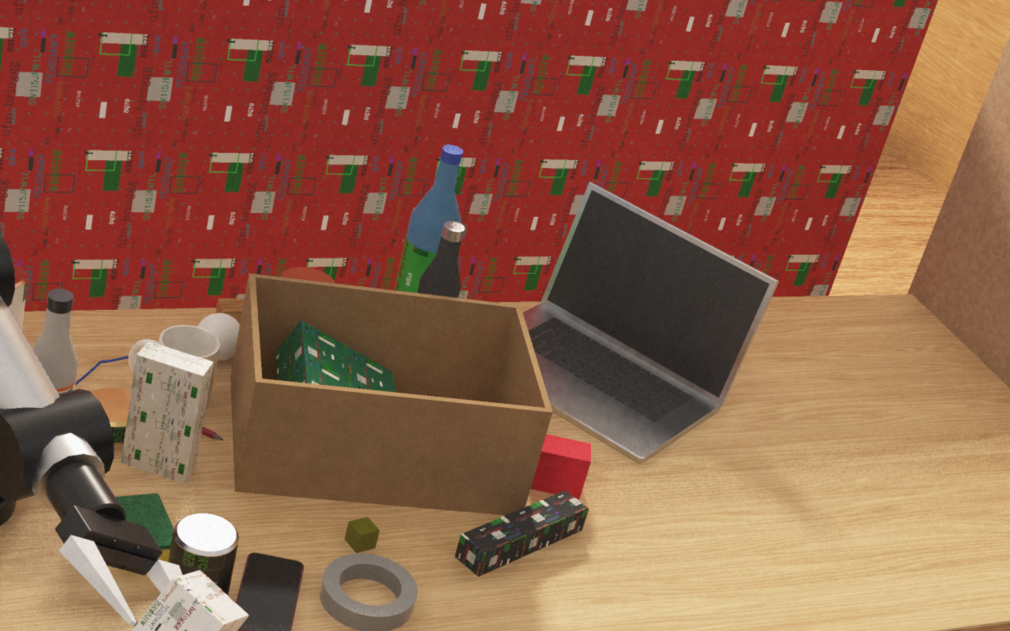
Estimate the camera's range to the box @ (521,532). I'd estimate 7.4 ft.
How do the phone @ (269,592) and the spot at pixel (698,202) compare, which is closer to the camera? The phone @ (269,592) is nearer.
which one is more distant the spot at pixel (758,583) or the spot at pixel (192,614) The more distant is the spot at pixel (758,583).
Compute the depth of the spot at pixel (298,425) in camera coordinates. It's 7.3 ft away.
